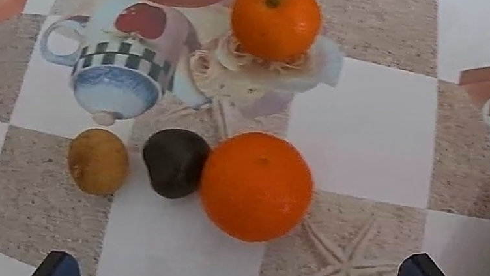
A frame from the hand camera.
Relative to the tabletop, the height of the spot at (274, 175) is 3.0 cm.
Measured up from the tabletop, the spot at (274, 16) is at 2.7 cm.
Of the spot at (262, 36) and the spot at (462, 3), the spot at (462, 3) is lower.
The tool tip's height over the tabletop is 2.7 cm.
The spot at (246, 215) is 2.7 cm above the tabletop.
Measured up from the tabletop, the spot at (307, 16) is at 2.4 cm.
